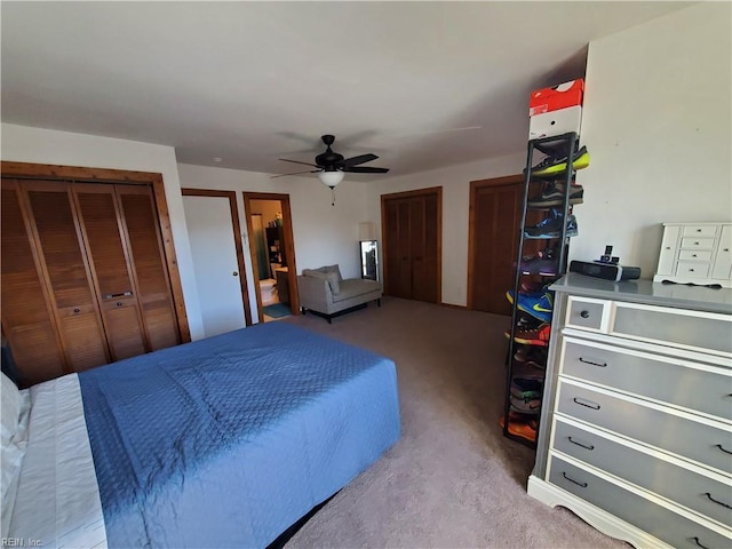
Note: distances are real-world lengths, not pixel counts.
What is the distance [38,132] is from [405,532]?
12.4 ft

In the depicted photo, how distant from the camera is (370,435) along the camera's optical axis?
65.4 inches

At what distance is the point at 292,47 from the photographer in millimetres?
1395

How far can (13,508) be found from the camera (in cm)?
86

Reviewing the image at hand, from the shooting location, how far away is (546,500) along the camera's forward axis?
56.1 inches

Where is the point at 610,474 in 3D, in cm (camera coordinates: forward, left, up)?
(124, -109, -89)

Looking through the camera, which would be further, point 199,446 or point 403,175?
point 403,175

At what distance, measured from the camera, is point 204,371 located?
1.68m

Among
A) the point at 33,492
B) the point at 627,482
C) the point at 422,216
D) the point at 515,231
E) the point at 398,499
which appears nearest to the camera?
the point at 33,492

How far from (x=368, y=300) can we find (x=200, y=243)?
8.90ft

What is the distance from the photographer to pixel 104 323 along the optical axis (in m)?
2.60

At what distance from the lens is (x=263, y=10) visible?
1.15m

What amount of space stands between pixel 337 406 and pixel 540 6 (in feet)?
6.75

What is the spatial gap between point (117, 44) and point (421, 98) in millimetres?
1747

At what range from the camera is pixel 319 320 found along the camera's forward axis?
14.7 feet

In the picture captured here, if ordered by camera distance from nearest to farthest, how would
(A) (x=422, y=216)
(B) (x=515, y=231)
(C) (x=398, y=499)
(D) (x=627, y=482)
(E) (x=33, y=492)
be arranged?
(E) (x=33, y=492) < (D) (x=627, y=482) < (C) (x=398, y=499) < (B) (x=515, y=231) < (A) (x=422, y=216)

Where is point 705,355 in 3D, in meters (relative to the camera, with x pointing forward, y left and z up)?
(0.99, -1.21, -0.29)

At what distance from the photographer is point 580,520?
134 cm

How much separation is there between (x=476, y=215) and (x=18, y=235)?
16.5 feet

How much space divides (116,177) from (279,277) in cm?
308

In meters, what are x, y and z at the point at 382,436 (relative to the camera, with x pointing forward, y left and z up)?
(1.76, -0.11, -1.03)

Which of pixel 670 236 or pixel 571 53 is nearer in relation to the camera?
pixel 670 236

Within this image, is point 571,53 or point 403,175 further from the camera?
point 403,175
